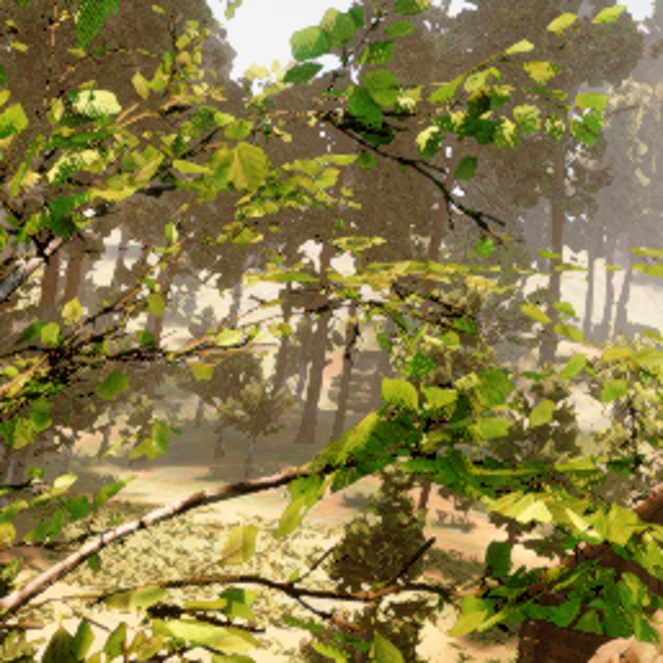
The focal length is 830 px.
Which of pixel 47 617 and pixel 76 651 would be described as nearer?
pixel 76 651

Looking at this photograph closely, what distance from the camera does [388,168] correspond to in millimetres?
55784

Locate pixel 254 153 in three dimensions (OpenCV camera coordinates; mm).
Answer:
(-423, -1095, 5081)

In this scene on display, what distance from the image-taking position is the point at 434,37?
66705 millimetres

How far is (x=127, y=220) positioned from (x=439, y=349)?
88.3ft

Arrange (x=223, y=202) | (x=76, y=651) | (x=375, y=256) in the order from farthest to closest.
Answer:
(x=375, y=256), (x=223, y=202), (x=76, y=651)

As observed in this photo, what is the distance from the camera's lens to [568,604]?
19.0ft

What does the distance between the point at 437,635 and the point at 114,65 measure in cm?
2633

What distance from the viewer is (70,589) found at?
3012 centimetres

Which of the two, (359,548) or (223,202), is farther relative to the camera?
(223,202)

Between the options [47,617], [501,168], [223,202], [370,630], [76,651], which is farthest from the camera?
[501,168]

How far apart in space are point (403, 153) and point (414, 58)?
21.4 ft

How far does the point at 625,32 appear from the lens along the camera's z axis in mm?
60007

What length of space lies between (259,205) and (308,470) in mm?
4851

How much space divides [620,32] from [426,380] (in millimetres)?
43415

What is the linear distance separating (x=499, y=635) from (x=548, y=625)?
8232 millimetres

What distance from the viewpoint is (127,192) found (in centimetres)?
591

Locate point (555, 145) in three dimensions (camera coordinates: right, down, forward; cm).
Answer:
(1651, -1373, 5757)

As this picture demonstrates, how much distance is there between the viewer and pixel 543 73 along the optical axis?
462 cm

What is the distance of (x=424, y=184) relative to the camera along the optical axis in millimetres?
55454

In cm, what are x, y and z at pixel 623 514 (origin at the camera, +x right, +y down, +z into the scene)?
(201, 123, 555)

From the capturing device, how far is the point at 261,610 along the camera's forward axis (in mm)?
29631

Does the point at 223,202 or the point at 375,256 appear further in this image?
the point at 375,256
